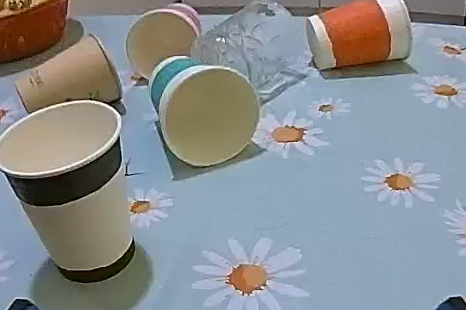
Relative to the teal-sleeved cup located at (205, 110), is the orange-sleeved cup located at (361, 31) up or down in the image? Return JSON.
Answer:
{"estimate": "up"}
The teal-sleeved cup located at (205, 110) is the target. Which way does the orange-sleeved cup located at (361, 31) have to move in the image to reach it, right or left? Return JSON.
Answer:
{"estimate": "left"}
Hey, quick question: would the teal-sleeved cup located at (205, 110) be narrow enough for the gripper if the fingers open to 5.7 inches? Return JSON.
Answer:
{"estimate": true}
